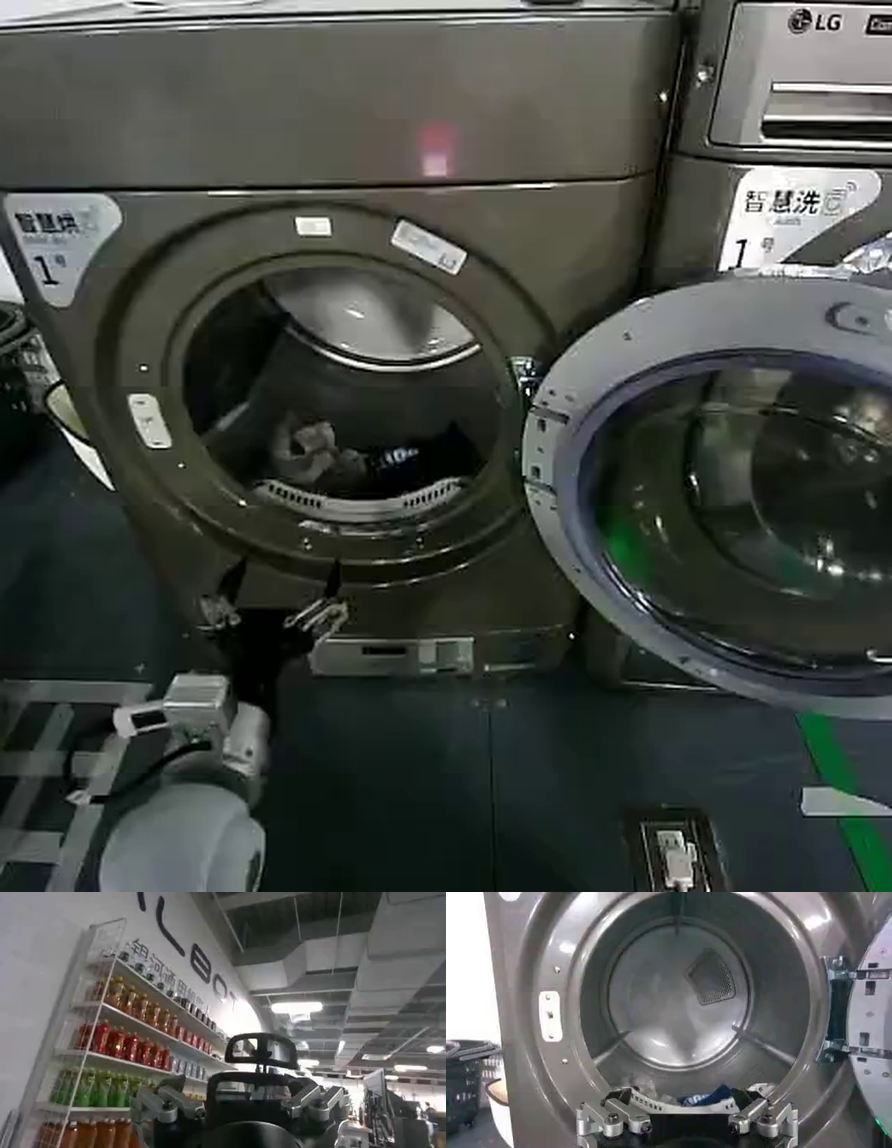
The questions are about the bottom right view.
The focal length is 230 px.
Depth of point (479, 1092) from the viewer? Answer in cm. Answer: 6.5
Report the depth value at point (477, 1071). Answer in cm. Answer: 6.4
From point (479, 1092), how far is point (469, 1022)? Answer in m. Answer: 0.021
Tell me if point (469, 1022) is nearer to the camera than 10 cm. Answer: yes
